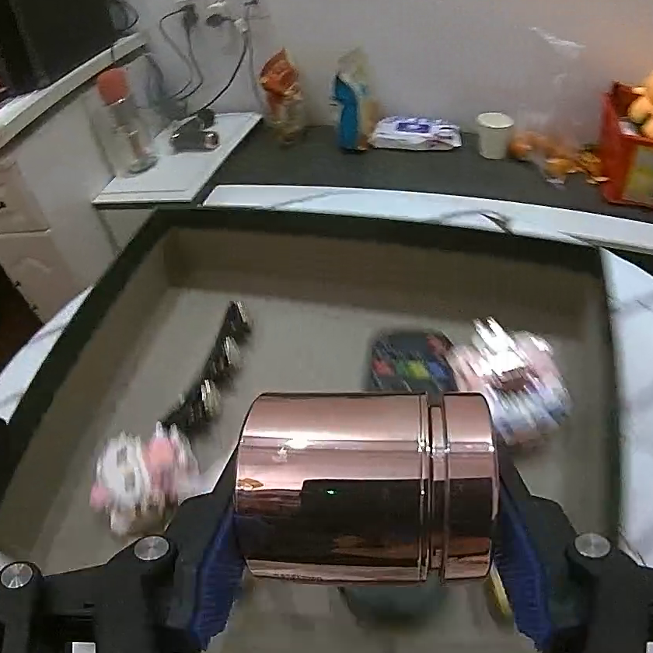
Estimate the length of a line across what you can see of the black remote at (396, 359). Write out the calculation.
True size ≈ 4.2 cm
Opposite edges: (367, 358), (449, 363)
Size in pixels = √((449 − 367)² + (363 − 358)²) = 82 px
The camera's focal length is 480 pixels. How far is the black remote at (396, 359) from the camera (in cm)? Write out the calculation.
Depth = focal length × true size ÷ size in pixels = 480 × 4.2 ÷ 82 = 24.6 cm
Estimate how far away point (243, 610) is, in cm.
18.4
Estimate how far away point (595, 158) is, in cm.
92.5
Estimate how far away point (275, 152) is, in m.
1.04
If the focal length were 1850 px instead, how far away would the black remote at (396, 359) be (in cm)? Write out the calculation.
Depth = focal length × true size ÷ size in pixels = 1850 × 4.2 ÷ 82 = 94.8 cm
